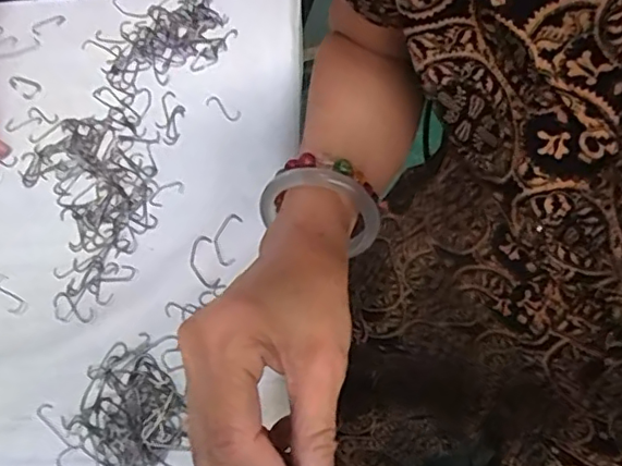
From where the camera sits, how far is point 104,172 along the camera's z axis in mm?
527

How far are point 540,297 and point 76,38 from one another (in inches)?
19.04

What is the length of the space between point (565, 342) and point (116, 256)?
0.330m

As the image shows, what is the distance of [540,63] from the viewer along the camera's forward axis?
0.868ft

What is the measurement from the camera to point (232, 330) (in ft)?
0.765

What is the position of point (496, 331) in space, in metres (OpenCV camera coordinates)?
(0.129, 0.069, 0.432)

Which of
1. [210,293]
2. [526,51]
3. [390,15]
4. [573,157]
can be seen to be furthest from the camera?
[210,293]

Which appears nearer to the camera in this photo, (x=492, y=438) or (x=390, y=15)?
(x=390, y=15)

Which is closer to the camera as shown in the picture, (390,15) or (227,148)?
(390,15)

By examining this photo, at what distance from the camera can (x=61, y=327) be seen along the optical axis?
0.465 meters

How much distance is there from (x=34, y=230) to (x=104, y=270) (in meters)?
0.073

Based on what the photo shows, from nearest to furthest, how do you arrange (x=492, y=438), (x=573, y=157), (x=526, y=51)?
(x=526, y=51), (x=573, y=157), (x=492, y=438)

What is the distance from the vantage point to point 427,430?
0.612m

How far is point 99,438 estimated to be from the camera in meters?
0.422

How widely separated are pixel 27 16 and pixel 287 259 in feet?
1.640

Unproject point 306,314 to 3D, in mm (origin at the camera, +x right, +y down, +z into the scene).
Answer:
(-2, 33, 254)

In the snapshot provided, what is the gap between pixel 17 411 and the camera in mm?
438

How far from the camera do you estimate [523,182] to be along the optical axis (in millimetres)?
317

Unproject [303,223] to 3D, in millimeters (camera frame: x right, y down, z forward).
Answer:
(-3, -4, 290)

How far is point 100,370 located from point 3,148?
22.7cm

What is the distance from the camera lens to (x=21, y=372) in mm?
451

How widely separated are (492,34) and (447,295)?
8.74 inches
